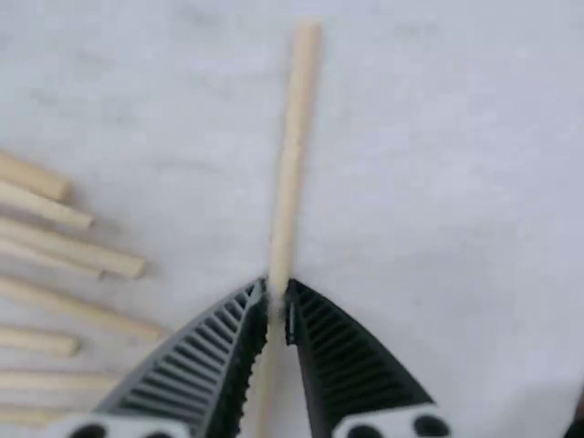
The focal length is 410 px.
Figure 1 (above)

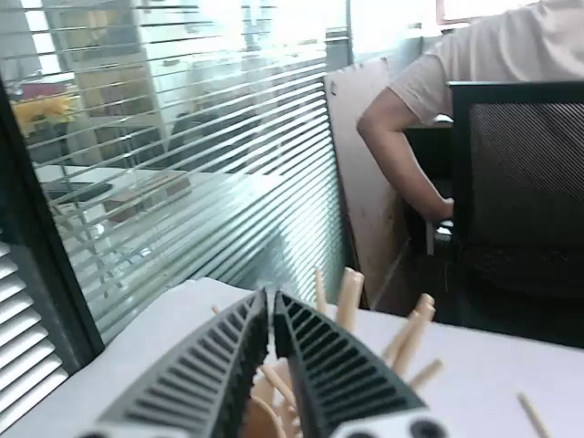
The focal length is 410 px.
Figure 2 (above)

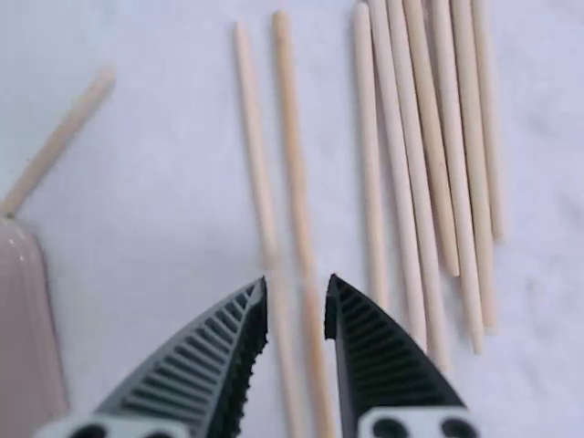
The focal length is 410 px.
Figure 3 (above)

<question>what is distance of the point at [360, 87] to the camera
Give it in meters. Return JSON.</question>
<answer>{"estimate_m": 0.141}</answer>
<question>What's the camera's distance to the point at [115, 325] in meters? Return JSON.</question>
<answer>{"estimate_m": 0.170}</answer>
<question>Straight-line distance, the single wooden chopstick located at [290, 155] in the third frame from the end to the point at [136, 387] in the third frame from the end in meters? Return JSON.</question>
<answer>{"estimate_m": 0.068}</answer>
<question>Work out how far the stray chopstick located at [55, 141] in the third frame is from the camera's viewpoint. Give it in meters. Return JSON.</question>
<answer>{"estimate_m": 0.157}</answer>
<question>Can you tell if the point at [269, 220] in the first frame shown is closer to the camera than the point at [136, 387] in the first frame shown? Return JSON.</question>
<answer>{"estimate": false}</answer>
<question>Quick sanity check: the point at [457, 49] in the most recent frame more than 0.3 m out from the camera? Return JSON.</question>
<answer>{"estimate": false}</answer>
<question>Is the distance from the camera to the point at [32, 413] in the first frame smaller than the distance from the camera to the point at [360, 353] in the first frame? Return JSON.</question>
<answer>{"estimate": false}</answer>
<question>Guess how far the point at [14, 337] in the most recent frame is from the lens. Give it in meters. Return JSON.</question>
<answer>{"estimate_m": 0.163}</answer>
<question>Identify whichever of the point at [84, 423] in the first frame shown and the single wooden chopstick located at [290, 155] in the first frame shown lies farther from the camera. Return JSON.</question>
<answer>{"estimate": "single wooden chopstick located at [290, 155] in the first frame shown"}</answer>
